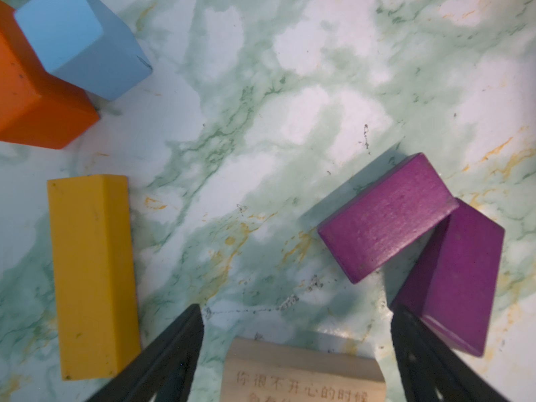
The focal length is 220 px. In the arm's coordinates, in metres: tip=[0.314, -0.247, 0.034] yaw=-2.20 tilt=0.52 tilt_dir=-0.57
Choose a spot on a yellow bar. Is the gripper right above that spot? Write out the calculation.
Yellow bar: pixel (92, 274)
Spot straight below the gripper: (293, 292)
Error right in the image ≈ -0.096 m
Error up in the image ≈ 0.013 m
Image right, in the arm's axes = (cos(yaw), sin(yaw)) = (cos(-2.20), sin(-2.20)) = (-0.589, -0.808)
Image up, in the arm's axes = (-sin(yaw), cos(yaw)) = (0.808, -0.589)
Move = error right × image right + error up × image up = -0.096 × (-0.589, -0.808) + 0.013 × (0.808, -0.589) = (0.067, 0.070) m
Target = tip + move = (0.314, -0.247) + (0.067, 0.070) = (0.381, -0.177) m
Length of the move = √(0.067² + 0.070²) = 0.097 m
Lined up (within 0.02 m)? 0.097 ≥ 0.02, so no
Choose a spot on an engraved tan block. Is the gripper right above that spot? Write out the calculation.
Engraved tan block: pixel (304, 372)
Spot straight below the gripper: (293, 292)
Error right in the image ≈ 0.005 m
Error up in the image ≈ -0.029 m
Image right, in the arm's axes = (cos(yaw), sin(yaw)) = (cos(-2.20), sin(-2.20)) = (-0.589, -0.808)
Image up, in the arm's axes = (-sin(yaw), cos(yaw)) = (0.808, -0.589)
Move = error right × image right + error up × image up = 0.005 × (-0.589, -0.808) + (-0.029) × (0.808, -0.589) = (-0.026, 0.013) m
Target = tip + move = (0.314, -0.247) + (-0.026, 0.013) = (0.288, -0.234) m
Length of the move = √((-0.026)² + 0.013²) = 0.029 m
Lined up (within 0.02 m)? 0.029 ≥ 0.02, so no
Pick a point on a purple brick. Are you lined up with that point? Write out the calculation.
Purple brick: pixel (449, 274)
Spot straight below the gripper: (293, 292)
Error right in the image ≈ 0.069 m
Error up in the image ≈ 0.014 m
Image right, in the arm's axes = (cos(yaw), sin(yaw)) = (cos(-2.20), sin(-2.20)) = (-0.589, -0.808)
Image up, in the arm's axes = (-sin(yaw), cos(yaw)) = (0.808, -0.589)
Move = error right × image right + error up × image up = 0.069 × (-0.589, -0.808) + 0.014 × (0.808, -0.589) = (-0.029, -0.064) m
Target = tip + move = (0.314, -0.247) + (-0.029, -0.064) = (0.285, -0.311) m
Length of the move = √((-0.029)² + (-0.064)²) = 0.070 m
Lined up (within 0.02 m)? 0.070 ≥ 0.02, so no
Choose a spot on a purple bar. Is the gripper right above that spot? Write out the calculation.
Purple bar: pixel (388, 219)
Spot straight below the gripper: (293, 292)
Error right in the image ≈ 0.044 m
Error up in the image ≈ 0.037 m
Image right, in the arm's axes = (cos(yaw), sin(yaw)) = (cos(-2.20), sin(-2.20)) = (-0.589, -0.808)
Image up, in the arm's axes = (-sin(yaw), cos(yaw)) = (0.808, -0.589)
Move = error right × image right + error up × image up = 0.044 × (-0.589, -0.808) + 0.037 × (0.808, -0.589) = (0.004, -0.057) m
Target = tip + move = (0.314, -0.247) + (0.004, -0.057) = (0.318, -0.304) m
Length of the move = √(0.004² + (-0.057)²) = 0.057 m
Lined up (within 0.02 m)? 0.057 ≥ 0.02, so no
